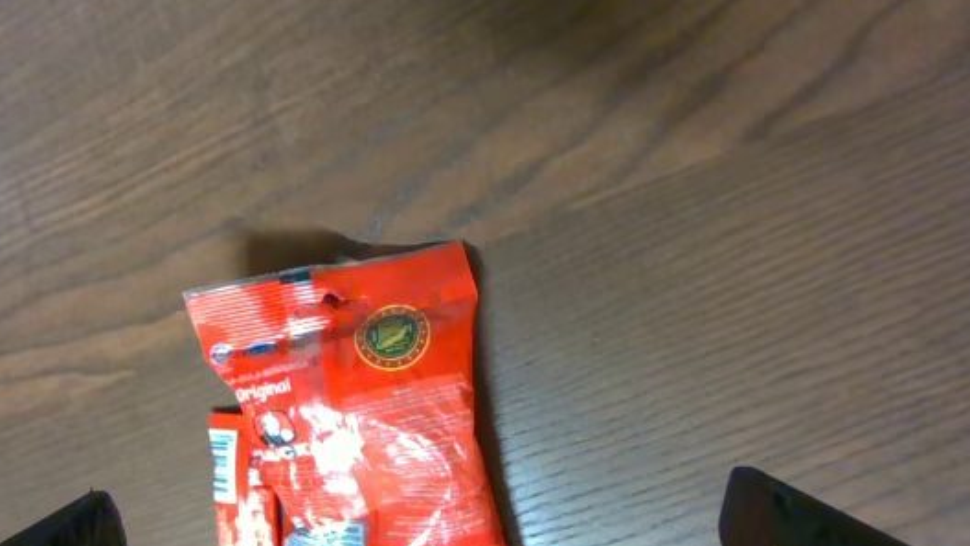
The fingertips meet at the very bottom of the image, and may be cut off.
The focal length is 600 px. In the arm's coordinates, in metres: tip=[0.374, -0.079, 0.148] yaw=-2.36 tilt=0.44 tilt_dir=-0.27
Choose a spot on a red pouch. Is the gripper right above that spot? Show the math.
Red pouch: at (335, 342)
Going straight down, the gripper lands at: (494, 380)
Error right in the picture: about -0.058 m
Error up in the picture: about 0.017 m
Picture right, in the arm's axes = (cos(yaw), sin(yaw)) = (cos(-2.36), sin(-2.36)) = (-0.710, -0.704)
Picture up, in the arm's axes = (-sin(yaw), cos(yaw)) = (0.704, -0.710)
Move = error right * picture right + error up * picture up = -0.058 * (-0.710, -0.704) + 0.017 * (0.704, -0.710) = (0.053, 0.029) m
New position = tip + move = (0.374, -0.079) + (0.053, 0.029) = (0.427, -0.050) m
Length of the move = sqrt(0.053^2 + 0.029^2) = 0.060 m
Lined up (within 0.02 m)? 0.060 >= 0.02, so no
